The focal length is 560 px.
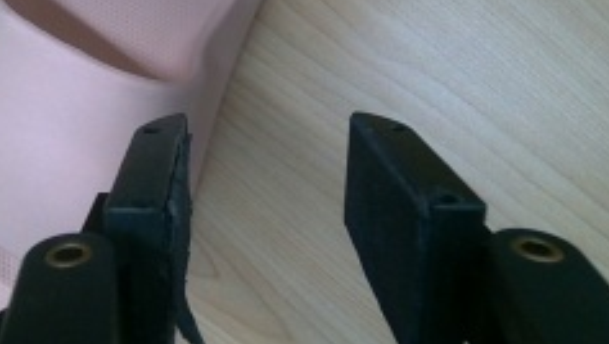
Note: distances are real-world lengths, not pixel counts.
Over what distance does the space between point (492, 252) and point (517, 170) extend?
0.20 meters

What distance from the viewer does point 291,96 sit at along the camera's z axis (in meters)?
0.25

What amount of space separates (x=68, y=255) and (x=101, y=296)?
11 mm

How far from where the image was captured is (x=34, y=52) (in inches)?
5.93

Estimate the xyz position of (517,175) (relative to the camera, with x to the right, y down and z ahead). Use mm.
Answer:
(93, 1, 264)

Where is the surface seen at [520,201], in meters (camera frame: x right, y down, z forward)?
(0.093, 0.012, 0.263)

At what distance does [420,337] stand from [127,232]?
42 millimetres

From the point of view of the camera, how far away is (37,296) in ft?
0.20

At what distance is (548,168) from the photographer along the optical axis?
10.49 inches

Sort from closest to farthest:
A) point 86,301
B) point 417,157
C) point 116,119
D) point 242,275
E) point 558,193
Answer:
point 86,301
point 417,157
point 116,119
point 242,275
point 558,193

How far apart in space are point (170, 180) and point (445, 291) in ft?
0.13

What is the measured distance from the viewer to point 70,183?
6.41 inches

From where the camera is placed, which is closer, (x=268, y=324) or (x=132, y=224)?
(x=132, y=224)

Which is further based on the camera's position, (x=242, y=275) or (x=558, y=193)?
(x=558, y=193)

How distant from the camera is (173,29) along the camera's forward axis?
0.693ft

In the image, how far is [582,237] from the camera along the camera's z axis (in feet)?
0.88

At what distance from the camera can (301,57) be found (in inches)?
9.76

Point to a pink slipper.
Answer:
[104, 52]
